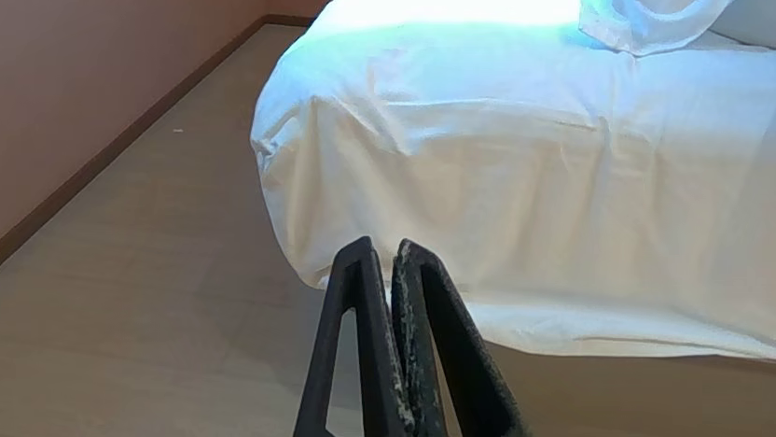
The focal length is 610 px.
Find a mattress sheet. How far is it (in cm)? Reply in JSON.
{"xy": [669, 204], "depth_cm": 59.5}
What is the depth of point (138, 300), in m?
1.186
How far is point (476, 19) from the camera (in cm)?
70.5
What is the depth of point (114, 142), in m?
1.655
